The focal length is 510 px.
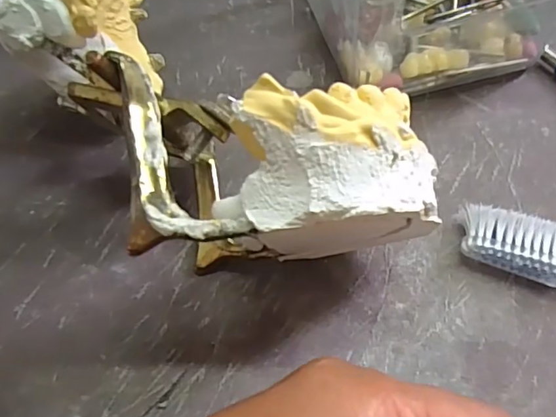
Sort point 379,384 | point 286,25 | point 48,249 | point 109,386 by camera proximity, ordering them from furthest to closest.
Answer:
1. point 286,25
2. point 48,249
3. point 109,386
4. point 379,384

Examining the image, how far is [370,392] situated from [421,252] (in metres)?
0.078

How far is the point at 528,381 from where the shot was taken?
0.158 meters

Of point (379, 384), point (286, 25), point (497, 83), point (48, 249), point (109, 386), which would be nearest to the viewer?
point (379, 384)

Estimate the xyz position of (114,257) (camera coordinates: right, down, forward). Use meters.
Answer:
(-0.059, 0.018, 0.186)

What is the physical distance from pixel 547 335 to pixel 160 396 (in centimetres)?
12.5

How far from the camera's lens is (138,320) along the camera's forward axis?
0.571ft

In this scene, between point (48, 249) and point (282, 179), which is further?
point (48, 249)

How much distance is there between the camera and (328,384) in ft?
0.369

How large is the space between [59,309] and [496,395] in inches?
5.74

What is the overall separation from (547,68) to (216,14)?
15.2 cm

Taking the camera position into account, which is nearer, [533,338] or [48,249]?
[533,338]

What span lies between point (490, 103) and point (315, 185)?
4.90 inches

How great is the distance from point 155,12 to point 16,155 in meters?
0.096

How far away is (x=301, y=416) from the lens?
104 millimetres

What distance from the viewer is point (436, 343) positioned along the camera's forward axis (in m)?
0.165

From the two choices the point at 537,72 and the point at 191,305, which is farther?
the point at 537,72

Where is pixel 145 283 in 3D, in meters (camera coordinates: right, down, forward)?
(-0.047, 0.026, 0.180)

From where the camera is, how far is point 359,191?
0.125m

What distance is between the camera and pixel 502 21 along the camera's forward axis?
21.8cm

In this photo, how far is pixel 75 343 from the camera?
170mm

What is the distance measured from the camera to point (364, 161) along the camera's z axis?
0.413ft

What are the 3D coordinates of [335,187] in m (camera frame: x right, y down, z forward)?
(0.014, -0.005, 0.125)
